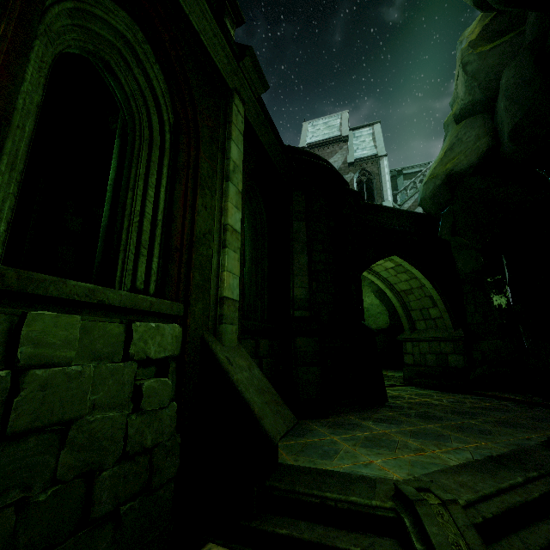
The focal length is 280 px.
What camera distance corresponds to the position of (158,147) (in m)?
4.21

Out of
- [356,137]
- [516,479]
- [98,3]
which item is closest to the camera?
[98,3]

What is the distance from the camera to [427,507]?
2.79 metres

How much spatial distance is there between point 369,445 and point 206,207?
5005 mm

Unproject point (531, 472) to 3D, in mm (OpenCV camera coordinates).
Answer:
(3576, 2750, 3834)

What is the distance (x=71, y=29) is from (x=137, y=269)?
2848 mm

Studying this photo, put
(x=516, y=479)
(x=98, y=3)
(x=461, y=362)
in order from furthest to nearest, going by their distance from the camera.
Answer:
(x=461, y=362) > (x=516, y=479) > (x=98, y=3)

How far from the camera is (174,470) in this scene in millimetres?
3266

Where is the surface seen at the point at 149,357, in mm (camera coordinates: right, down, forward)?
(-1436, 943, 3158)

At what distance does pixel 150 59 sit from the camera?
13.1 feet

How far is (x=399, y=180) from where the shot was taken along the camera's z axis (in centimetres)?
3022

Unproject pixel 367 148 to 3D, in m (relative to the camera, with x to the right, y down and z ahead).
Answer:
(9.96, -13.67, 29.66)

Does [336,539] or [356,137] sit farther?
[356,137]

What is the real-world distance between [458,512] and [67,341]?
406 centimetres

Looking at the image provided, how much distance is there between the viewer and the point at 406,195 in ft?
89.1

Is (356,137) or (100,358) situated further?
(356,137)

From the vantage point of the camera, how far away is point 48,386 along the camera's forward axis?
2.13 metres

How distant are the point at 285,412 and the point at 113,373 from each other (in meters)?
2.45

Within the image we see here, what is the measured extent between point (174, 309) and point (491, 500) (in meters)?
4.46

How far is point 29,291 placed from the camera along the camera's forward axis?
2129 mm

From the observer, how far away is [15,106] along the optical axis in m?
2.37

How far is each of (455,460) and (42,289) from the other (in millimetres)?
5814

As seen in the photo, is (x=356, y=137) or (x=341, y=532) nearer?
(x=341, y=532)
